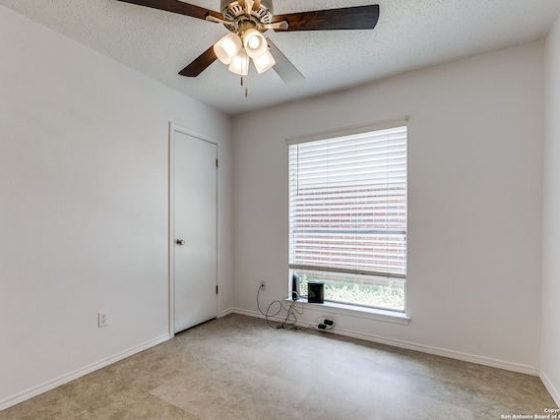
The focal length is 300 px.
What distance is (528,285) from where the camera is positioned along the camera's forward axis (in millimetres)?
2338

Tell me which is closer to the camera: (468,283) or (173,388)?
(173,388)

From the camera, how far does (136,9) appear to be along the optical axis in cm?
188

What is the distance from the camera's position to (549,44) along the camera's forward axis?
220cm

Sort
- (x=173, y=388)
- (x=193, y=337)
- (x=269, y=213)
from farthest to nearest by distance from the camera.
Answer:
(x=269, y=213) > (x=193, y=337) > (x=173, y=388)

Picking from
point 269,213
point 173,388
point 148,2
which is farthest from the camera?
point 269,213

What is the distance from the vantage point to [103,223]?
2.39 metres

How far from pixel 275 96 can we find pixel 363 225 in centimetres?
168

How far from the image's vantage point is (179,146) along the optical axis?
3.11 metres

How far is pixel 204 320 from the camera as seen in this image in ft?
11.1

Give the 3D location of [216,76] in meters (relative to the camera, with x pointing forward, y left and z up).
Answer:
(2.76, 0.60, 1.25)

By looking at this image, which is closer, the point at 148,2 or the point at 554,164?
the point at 148,2

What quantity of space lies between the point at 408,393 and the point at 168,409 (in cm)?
157

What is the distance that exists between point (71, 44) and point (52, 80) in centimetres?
33

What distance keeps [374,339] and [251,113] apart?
114 inches

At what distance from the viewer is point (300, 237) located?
3419 mm

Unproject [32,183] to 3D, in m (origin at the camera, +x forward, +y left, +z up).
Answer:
(1.97, 1.68, 0.18)

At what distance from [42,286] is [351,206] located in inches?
105

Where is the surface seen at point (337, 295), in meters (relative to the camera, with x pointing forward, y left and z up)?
(3.21, -0.61, -0.92)

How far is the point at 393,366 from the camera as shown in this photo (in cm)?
242

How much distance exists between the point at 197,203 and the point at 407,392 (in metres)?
2.58

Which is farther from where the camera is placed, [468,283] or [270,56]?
[468,283]

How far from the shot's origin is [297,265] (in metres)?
3.39
